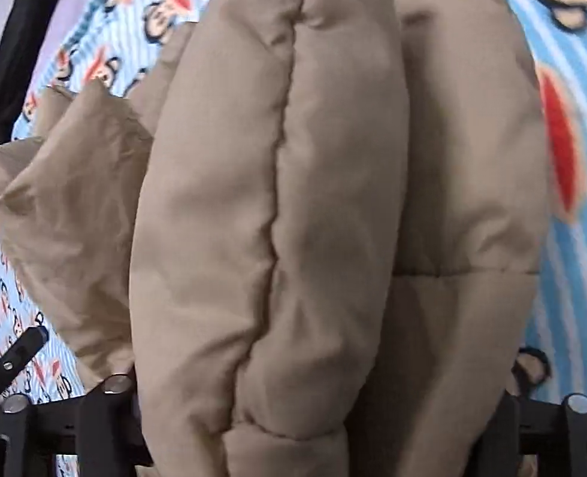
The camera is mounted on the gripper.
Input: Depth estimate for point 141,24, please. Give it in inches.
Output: 11.4 inches
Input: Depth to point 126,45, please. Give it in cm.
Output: 30.0 centimeters
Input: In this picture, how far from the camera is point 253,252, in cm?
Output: 6.2 centimeters
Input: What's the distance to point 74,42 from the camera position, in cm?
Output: 37.0 centimeters
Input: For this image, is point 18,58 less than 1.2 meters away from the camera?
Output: Yes
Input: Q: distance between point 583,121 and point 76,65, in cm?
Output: 49.5 centimeters
